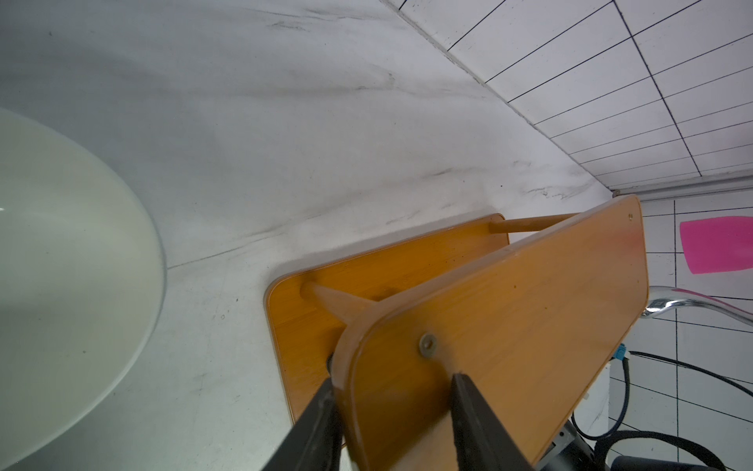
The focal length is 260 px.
To reach the plain white bowl at pixel (82, 260), the hand has to go left.
The approach depth from the fingertips to the plain white bowl at pixel (82, 260) is about 5.4 centimeters.
